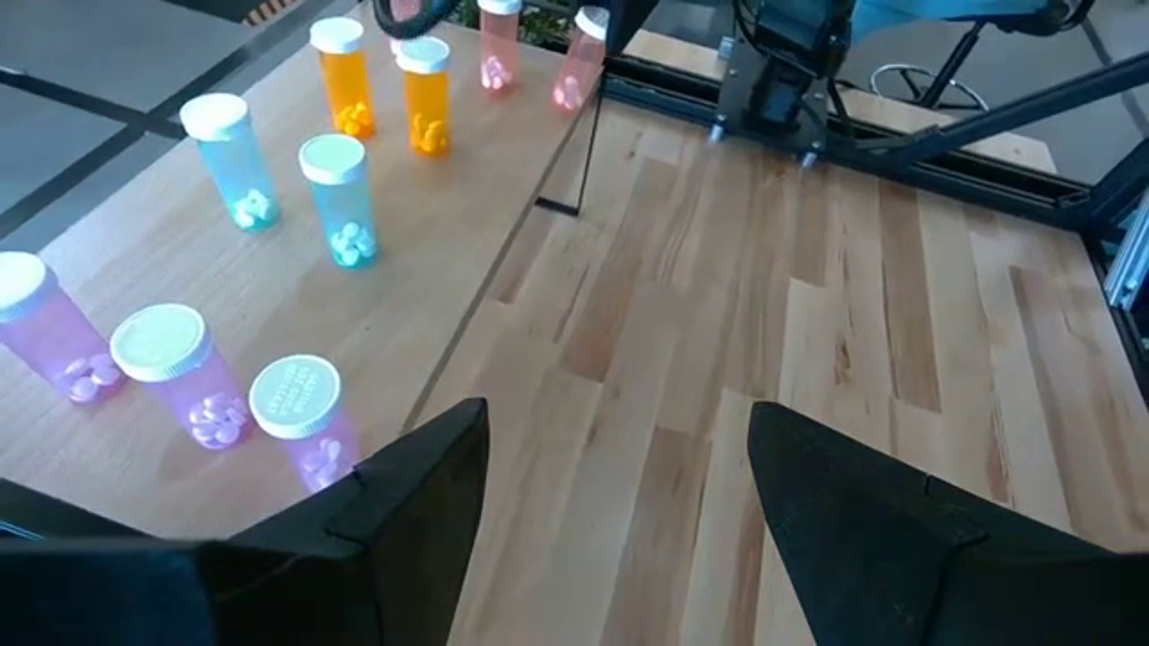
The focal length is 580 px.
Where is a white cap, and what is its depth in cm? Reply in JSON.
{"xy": [333, 153], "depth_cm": 24.8}
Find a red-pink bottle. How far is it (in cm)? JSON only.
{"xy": [580, 70], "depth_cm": 38.4}
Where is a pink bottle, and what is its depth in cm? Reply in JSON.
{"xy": [166, 352], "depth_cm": 18.1}
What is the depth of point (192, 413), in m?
0.21
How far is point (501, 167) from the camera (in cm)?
35.1
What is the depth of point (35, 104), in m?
1.78
